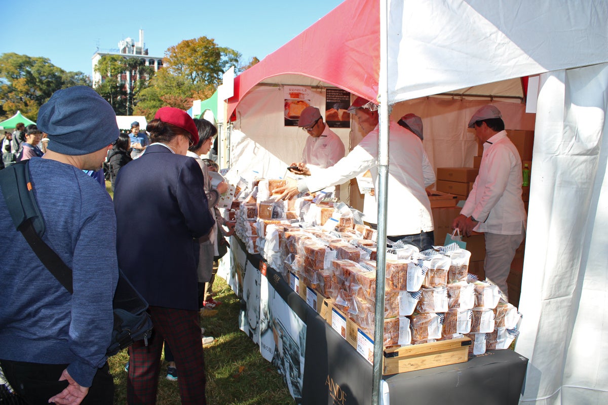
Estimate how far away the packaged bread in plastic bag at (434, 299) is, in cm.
173.5
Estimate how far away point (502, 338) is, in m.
1.947
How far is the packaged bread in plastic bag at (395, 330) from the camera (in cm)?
168.6
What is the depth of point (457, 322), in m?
1.785
